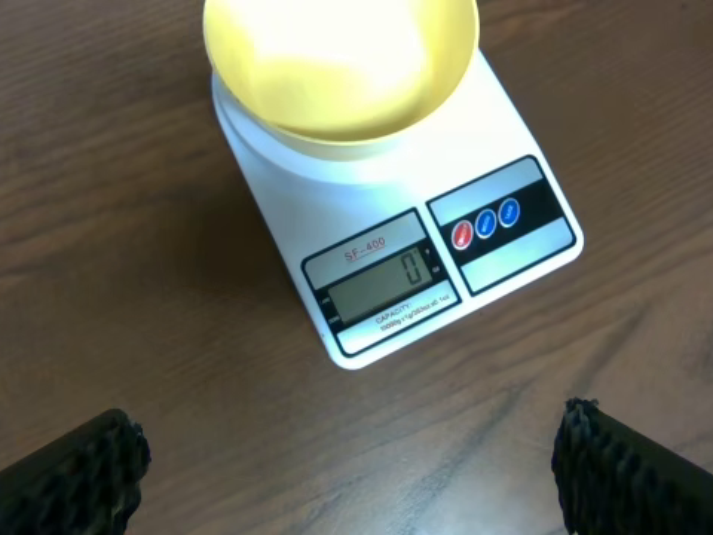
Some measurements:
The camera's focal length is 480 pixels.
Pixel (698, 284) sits 27.4cm from the camera.
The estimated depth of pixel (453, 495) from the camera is 24.3cm.
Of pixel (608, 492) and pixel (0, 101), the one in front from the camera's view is pixel (608, 492).
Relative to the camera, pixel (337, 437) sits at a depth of 24.7cm.
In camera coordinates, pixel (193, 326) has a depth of 25.7cm.
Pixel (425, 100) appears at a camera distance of 23.6cm.
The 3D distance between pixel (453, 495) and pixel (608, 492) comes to 17.9cm.
